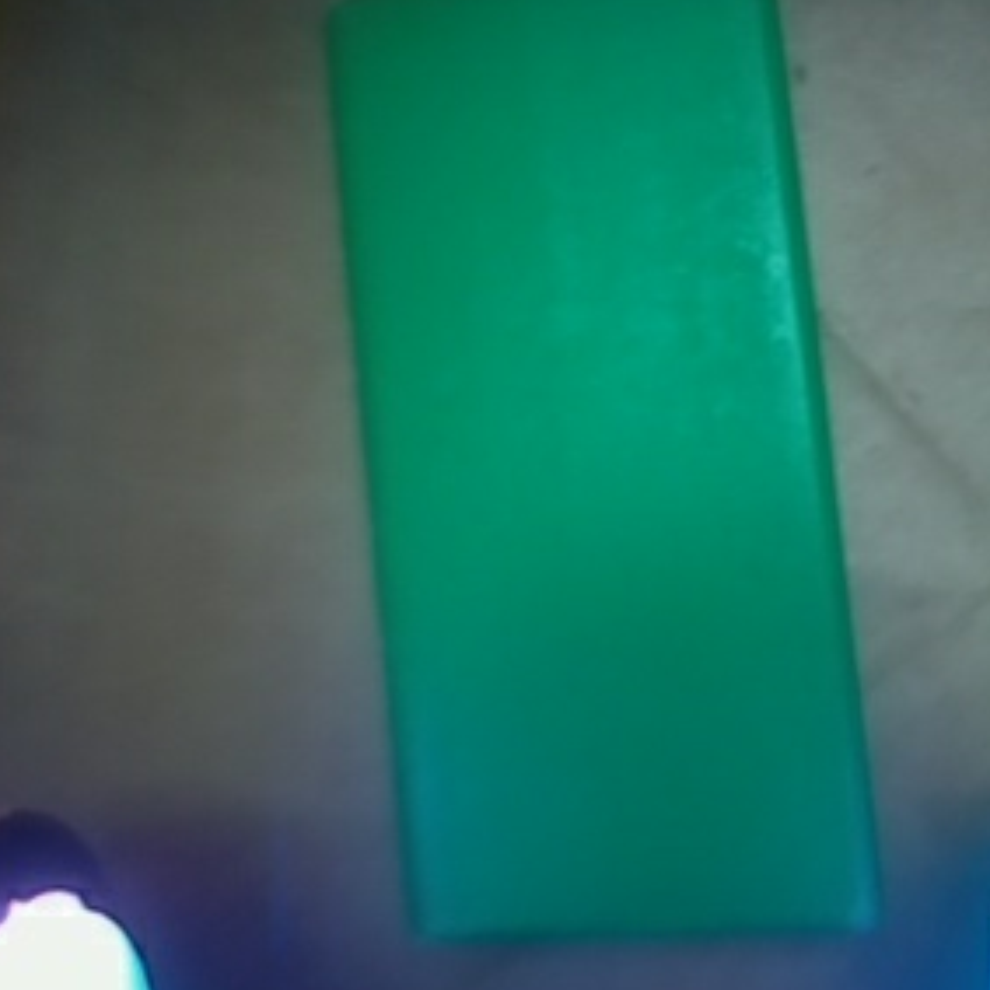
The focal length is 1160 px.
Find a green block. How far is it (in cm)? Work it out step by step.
Pixel: (624, 697)
Edges: (368, 469), (824, 421)
Apparent size = √((824 − 368)² + (469 − 421)²) = 459 px
Actual size ≈ 3.9 cm
Distance = focal length × actual size / apparent size = 1160 × 3.9 / 459 = 9.9 cm
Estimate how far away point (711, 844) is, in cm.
9.5
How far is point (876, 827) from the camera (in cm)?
9.7
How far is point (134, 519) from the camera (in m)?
0.108
